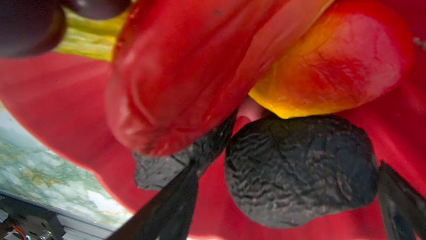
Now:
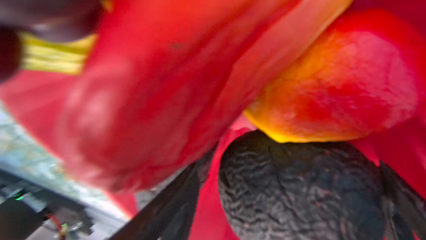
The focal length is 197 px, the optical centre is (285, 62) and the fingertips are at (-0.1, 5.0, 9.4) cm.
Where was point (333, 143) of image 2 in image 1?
[329, 115]
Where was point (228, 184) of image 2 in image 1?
[234, 168]
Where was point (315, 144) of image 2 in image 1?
[313, 117]
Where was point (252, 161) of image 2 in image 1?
[254, 140]
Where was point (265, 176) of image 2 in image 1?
[267, 150]
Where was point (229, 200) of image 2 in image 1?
[237, 182]
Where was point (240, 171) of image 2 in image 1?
[245, 153]
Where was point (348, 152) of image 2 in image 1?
[338, 120]
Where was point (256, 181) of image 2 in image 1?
[260, 157]
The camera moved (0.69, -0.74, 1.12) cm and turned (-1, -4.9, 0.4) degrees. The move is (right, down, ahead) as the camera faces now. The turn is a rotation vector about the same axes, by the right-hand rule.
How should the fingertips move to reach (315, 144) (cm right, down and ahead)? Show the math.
Same point in image 1: (313, 117)
Lens distortion: small
With the camera's turn undone = (313, 117) rotated by (1, 4.9, -0.4) degrees = (331, 114)
Parallax in y = 114 - 144 = -30 px
Pixels from centre = 114 - 62 = 52 px
Depth = (focal length * move down - pixels from centre * move ahead) / parallax = (197 * (-0.74) - 52 * 1.12) / (-30) = (-145.78 - 58.24) / (-30) = -204.02 / (-30) = 6.8 cm
Right of the camera = (x - centre x) * depth / focal length = (315 - 285) * 6.8 / 197 = 1.0 cm
Down from the camera = (y - centre y) * depth / focal length = (144 - 62) * 6.8 / 197 = 2.8 cm
Offset = (right, down, depth) - fingertips = (1.0, 2.8, 6.8) - (-0.1, 5.0, 9.4) = (1.1, -2.2, -2.6) cm
Would the fingertips close on that exact spot? no
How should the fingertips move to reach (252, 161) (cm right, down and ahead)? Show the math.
Same point in image 1: (254, 140)
Lens distortion: small
With the camera's turn undone = (254, 140) rotated by (1, 4.9, -0.4) degrees = (272, 135)
Parallax in y = 135 - 161 = -26 px
Pixels from centre = 135 - 62 = 73 px
Depth = (focal length * move down - pixels from centre * move ahead) / parallax = (197 * (-0.74) - 73 * 1.12) / (-26) = (-145.78 - 81.76) / (-26) = -227.54 / (-26) = 8.8 cm
Right of the camera: about -1.5 cm
Down from the camera: about 4.1 cm
Offset = (right, down, depth) - fingertips = (-1.5, 4.1, 8.8) - (-0.1, 5.0, 9.4) = (-1.4, -0.9, -0.6) cm
Would the fingertips close on that exact spot? maybe
